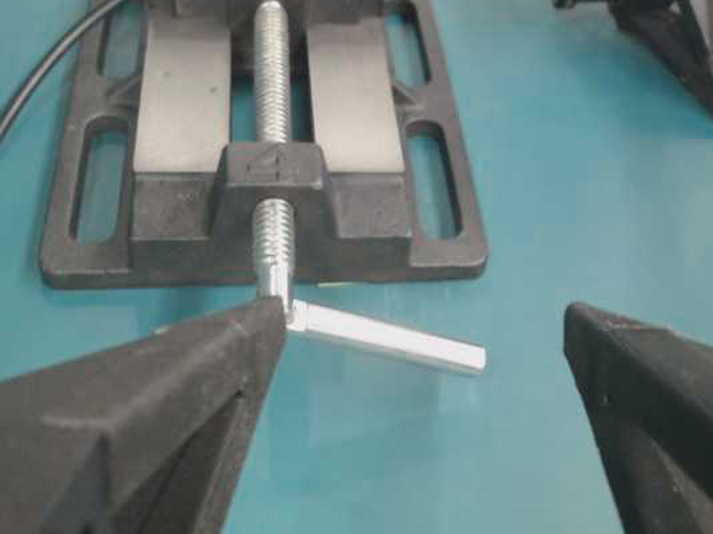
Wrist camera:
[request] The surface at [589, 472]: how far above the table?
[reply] 0.0 cm
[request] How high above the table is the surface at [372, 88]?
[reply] 2.6 cm
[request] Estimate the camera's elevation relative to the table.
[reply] 25.5 cm
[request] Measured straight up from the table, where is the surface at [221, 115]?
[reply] 2.7 cm
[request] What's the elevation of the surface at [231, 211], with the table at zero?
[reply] 3.9 cm
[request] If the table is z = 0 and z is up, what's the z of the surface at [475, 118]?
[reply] 0.0 cm
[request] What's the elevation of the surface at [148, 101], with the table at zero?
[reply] 2.8 cm
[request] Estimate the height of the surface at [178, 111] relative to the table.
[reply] 2.8 cm
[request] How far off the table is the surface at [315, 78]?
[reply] 2.7 cm
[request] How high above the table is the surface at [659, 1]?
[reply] 2.9 cm
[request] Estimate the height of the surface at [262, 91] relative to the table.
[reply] 4.0 cm
